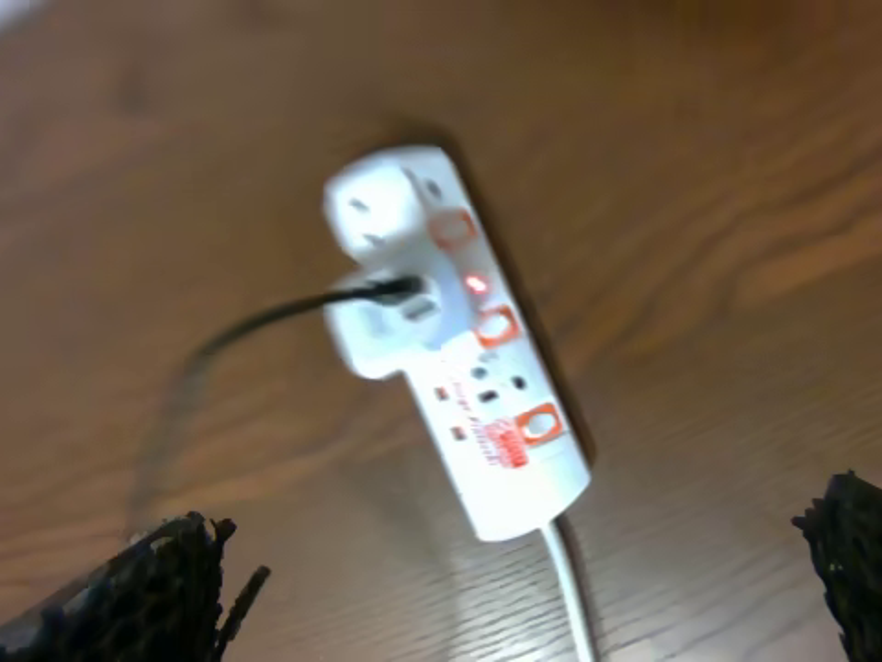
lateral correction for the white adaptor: left
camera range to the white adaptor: 28 centimetres
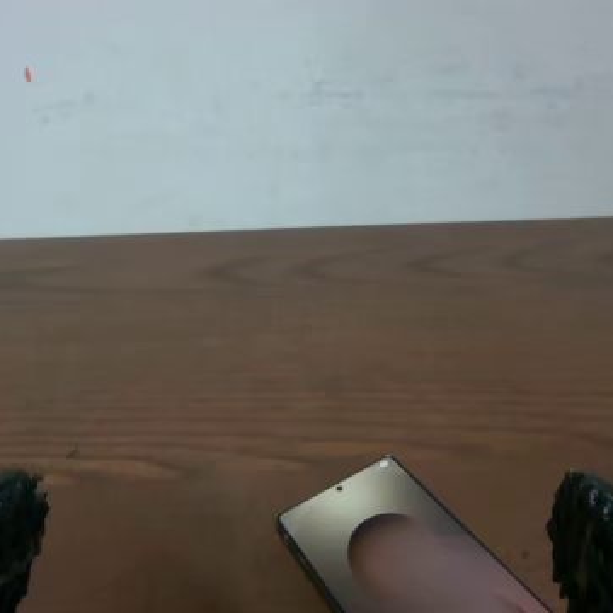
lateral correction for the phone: right
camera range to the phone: 26 centimetres
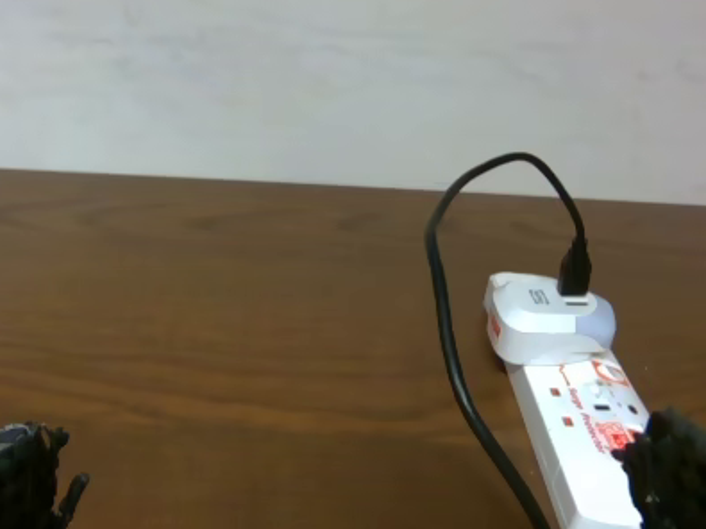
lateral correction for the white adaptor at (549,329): right
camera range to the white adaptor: 33 centimetres
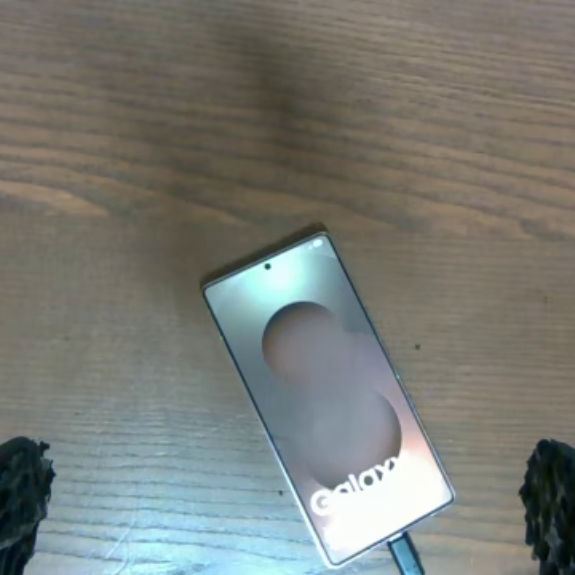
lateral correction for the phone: right
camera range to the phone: 27 centimetres
